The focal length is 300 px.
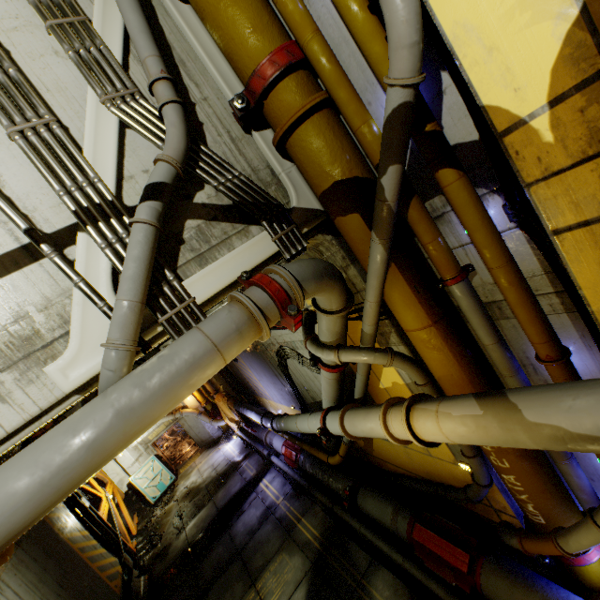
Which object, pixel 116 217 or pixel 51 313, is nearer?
pixel 51 313

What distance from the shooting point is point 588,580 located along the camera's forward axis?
4.67m

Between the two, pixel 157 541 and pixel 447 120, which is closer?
pixel 447 120

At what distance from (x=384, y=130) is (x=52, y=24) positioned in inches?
139

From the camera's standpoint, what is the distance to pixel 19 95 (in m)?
2.81

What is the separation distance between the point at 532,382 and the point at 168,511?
17.9 m

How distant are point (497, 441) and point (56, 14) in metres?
6.00

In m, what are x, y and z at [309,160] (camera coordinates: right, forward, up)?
(0.12, 3.64, 1.69)

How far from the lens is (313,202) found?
4238 millimetres

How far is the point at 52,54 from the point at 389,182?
3.73 metres

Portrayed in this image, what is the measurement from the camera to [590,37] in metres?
1.84

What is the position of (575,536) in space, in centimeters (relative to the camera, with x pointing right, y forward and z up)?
(342, 373, -294)

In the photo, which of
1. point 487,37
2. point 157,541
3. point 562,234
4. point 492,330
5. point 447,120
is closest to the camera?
point 487,37

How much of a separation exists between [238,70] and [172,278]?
2645 mm

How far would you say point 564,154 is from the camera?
7.28 feet

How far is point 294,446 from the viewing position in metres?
11.9

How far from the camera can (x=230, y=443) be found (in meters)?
17.8

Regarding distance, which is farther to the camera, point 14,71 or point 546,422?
point 14,71

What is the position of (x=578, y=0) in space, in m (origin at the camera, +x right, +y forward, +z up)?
(1.66, 1.79, 1.79)

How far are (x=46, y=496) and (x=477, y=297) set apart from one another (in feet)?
14.6

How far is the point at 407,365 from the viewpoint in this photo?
4566 mm

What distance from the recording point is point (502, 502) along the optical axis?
545cm

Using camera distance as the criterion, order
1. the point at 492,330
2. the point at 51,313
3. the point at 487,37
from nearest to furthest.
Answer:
the point at 487,37 < the point at 51,313 < the point at 492,330
